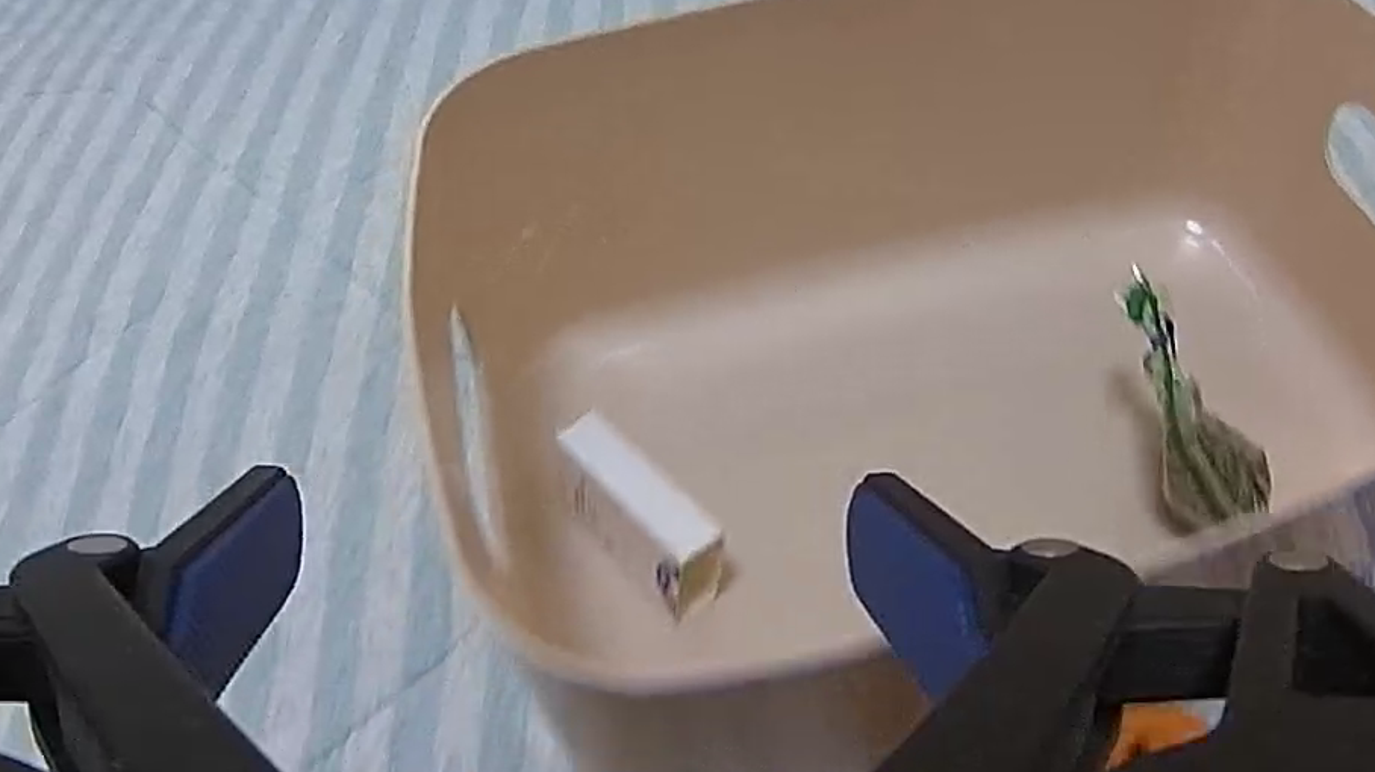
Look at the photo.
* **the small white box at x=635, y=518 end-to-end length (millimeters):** 65
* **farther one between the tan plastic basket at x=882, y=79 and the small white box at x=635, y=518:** tan plastic basket
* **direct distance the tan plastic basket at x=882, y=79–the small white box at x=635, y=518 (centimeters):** 15.7
